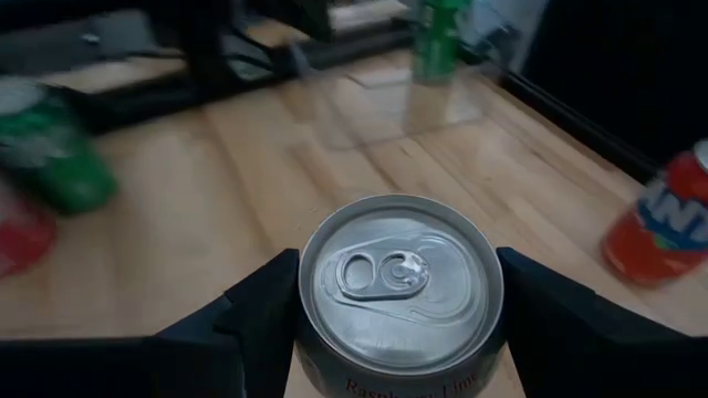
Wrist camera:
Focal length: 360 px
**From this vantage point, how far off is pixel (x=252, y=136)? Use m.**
Approximately 0.449m.

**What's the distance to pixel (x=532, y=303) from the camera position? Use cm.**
Approximately 7.9cm.

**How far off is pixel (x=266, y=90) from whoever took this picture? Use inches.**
I'd estimate 20.2in.

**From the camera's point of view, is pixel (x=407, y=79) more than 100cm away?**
no

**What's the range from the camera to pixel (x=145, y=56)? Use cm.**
Around 55.9cm.

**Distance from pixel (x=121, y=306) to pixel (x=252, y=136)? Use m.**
Roughly 0.236m in a straight line.

